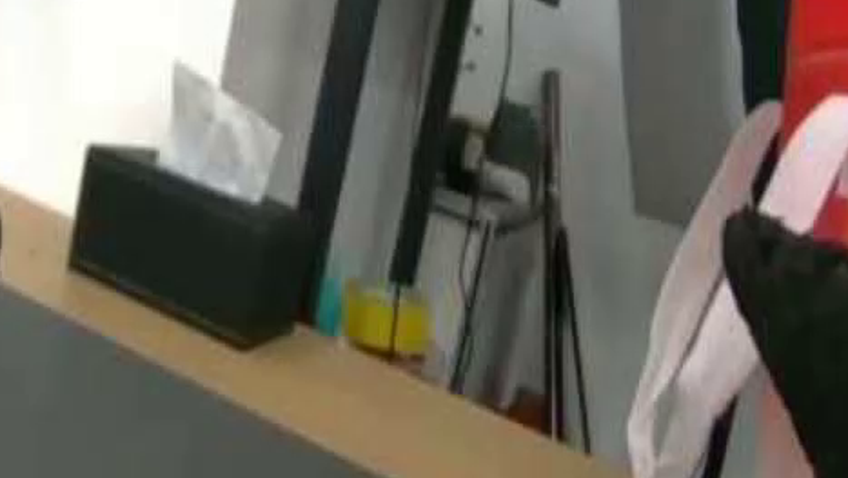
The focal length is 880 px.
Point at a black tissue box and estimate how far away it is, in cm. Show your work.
Pixel: (215, 258)
Opposite edges: (78, 202), (302, 292)
Size in pixels = √((302 − 78)² + (292 − 202)²) = 241 px
Actual size ≈ 22.9 cm
Depth = focal length × actual size ÷ size in pixels = 880 × 22.9 ÷ 241 = 83.6 cm
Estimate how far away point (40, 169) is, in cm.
109.3
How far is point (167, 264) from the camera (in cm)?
82.3
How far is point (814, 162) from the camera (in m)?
0.240
